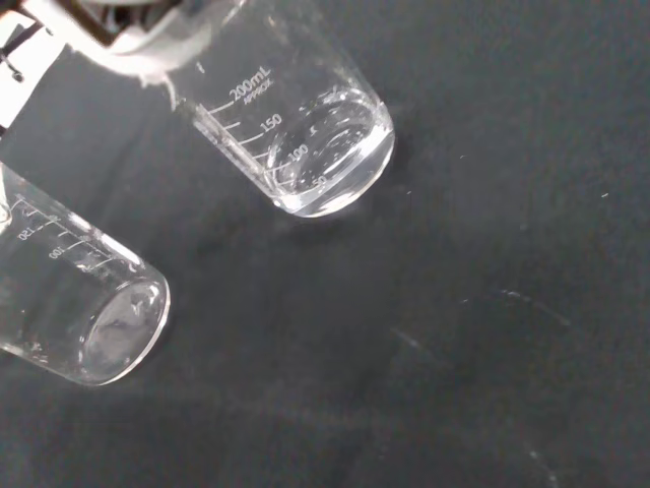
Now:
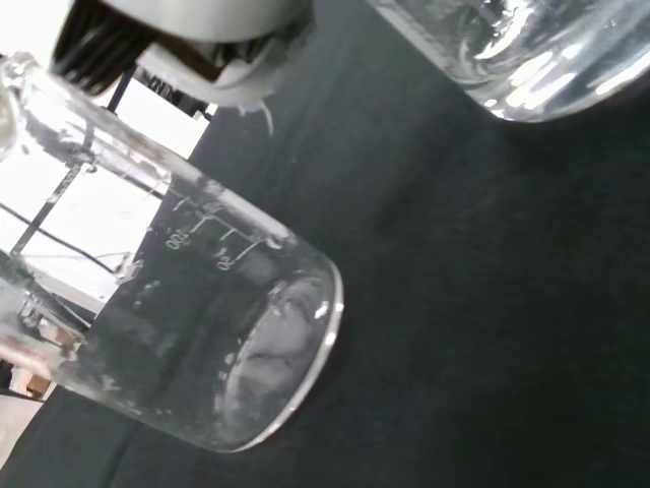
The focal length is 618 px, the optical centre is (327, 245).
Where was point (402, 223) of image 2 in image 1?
[207, 260]
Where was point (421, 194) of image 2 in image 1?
[219, 245]
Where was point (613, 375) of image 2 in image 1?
[288, 351]
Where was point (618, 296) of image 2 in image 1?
[295, 319]
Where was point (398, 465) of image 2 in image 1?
[199, 387]
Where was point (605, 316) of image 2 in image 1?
[290, 327]
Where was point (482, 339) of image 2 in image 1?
[243, 331]
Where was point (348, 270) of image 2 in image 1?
[173, 282]
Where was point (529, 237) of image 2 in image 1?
[268, 285]
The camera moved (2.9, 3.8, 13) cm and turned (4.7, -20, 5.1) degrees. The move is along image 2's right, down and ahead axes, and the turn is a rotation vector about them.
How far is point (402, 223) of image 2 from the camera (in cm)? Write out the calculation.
Match in image 1: (207, 260)
Lens distortion: small
With the camera's turn undone = (207, 260) rotated by (-4.7, 20, -5.1) degrees = (429, 312)
Disparity in y = 312 − 223 = 89 px
Pixels from centre = 312 − 245 = 67 px
Depth = (focal length × move down − pixels from centre × move ahead) / disparity = (618 × 3.8 − 67 × 13) / 89 = (2348.4 − 871) / 89 = 1477.4 / 89 = 16.6 cm
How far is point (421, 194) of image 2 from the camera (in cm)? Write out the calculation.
Match in image 1: (219, 245)
Lens distortion: small
With the camera's turn undone = (219, 245) rotated by (-4.7, 20, -5.1) degrees = (440, 296)
Disparity in y = 296 − 194 = 102 px
Pixels from centre = 296 − 245 = 51 px
Depth = (focal length × move down − pixels from centre × move ahead) / disparity = (618 × 3.8 − 51 × 13) / 102 = (2348.4 − 663) / 102 = 1685.4 / 102 = 16.5 cm
